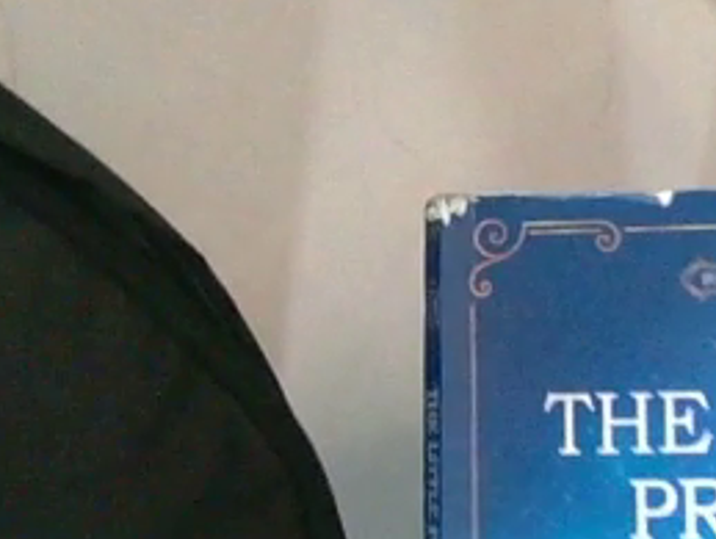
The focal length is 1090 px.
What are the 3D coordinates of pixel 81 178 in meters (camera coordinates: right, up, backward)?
(-0.068, 0.022, -0.294)

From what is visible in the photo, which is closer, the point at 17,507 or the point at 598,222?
the point at 598,222

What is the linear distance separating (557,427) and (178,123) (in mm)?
219

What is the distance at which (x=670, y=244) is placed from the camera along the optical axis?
22.8 cm

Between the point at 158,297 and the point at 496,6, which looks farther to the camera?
the point at 496,6

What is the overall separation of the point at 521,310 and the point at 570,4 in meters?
0.318

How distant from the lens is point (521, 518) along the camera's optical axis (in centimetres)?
22.7

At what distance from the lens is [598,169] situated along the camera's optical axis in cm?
48.0

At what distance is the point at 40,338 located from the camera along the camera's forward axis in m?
0.296

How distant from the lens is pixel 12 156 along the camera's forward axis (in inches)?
11.71

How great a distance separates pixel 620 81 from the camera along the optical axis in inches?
20.01

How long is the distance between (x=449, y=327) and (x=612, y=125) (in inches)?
11.31

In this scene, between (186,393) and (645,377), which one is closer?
(645,377)

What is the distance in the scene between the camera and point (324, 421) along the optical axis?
0.378 meters

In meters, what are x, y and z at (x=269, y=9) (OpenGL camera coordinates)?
(-0.032, 0.099, -0.440)

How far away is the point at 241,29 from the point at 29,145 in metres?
0.158

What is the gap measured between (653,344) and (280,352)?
0.589 feet

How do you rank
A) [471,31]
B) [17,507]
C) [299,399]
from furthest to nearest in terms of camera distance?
1. [471,31]
2. [299,399]
3. [17,507]

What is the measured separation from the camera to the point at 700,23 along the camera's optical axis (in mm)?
552

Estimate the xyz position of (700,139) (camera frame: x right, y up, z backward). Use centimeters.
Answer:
(16.6, 6.3, -51.7)

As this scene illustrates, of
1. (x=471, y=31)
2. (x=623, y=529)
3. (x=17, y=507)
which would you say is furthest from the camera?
(x=471, y=31)

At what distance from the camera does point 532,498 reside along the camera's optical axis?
227mm

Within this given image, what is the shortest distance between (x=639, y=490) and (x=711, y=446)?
0.059 feet
